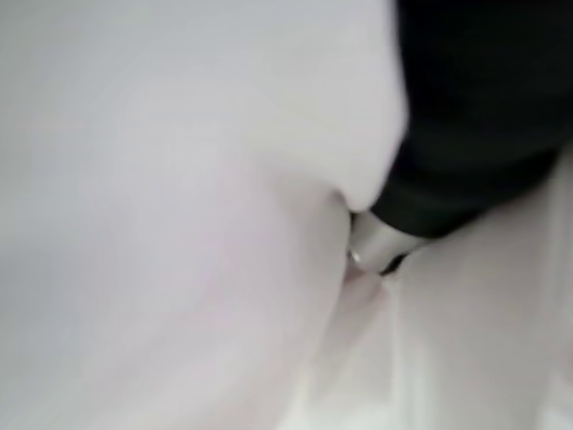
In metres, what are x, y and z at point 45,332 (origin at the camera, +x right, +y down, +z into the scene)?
(-0.056, 0.028, 0.073)

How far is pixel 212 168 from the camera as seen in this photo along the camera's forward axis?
0.07m

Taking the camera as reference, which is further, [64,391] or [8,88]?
[64,391]

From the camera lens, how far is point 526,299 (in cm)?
6.4

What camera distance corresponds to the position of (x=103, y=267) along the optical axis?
0.07 m

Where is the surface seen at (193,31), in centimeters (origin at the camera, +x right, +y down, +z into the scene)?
(-1.4, -2.8, 5.3)

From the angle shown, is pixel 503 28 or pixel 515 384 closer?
pixel 503 28

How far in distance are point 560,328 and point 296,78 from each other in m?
0.07

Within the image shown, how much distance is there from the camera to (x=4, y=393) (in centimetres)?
7.4

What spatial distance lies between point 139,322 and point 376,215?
0.06 metres

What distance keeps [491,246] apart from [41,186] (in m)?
0.09

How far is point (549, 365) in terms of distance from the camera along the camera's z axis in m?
0.06

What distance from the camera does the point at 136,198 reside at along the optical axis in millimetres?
67

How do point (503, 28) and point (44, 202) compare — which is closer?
point (503, 28)

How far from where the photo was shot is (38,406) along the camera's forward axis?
0.08m

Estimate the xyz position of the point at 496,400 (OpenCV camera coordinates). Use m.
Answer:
(0.046, 0.040, 0.066)

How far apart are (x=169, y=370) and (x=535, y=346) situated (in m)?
0.09

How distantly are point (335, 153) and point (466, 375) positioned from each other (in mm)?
59

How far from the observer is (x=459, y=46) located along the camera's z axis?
46mm

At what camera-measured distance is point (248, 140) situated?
6.3 cm
